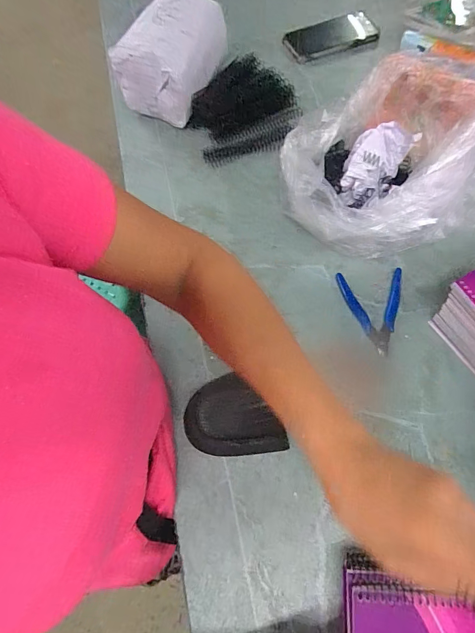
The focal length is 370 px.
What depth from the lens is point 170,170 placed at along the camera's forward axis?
606mm

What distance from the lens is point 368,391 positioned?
42.9 cm

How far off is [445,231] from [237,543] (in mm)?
463

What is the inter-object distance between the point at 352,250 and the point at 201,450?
12.59 inches

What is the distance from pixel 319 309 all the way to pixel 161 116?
1.415 feet

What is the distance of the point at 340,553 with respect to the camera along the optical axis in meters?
0.36

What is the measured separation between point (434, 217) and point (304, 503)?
1.223 feet

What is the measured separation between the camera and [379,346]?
44.4cm

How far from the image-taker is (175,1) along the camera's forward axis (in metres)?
0.61

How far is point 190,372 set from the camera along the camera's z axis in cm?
46.2

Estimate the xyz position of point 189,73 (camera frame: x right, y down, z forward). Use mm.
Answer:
(-71, -374, 578)

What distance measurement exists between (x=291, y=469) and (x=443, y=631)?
18.2 centimetres

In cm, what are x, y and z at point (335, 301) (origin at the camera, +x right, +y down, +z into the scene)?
(13.1, -1.8, 47.5)

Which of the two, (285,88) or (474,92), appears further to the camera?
(285,88)

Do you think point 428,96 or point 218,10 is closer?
point 428,96

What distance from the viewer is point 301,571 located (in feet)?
1.20

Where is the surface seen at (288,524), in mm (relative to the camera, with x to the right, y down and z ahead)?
(55, 221, 384)

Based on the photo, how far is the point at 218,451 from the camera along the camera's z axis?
1.327 feet

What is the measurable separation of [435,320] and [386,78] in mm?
341

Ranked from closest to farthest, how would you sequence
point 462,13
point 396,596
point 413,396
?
point 396,596, point 413,396, point 462,13

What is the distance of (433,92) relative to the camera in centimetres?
47.2

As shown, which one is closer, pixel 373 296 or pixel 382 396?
pixel 382 396

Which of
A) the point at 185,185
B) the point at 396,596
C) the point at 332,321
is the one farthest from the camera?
the point at 185,185
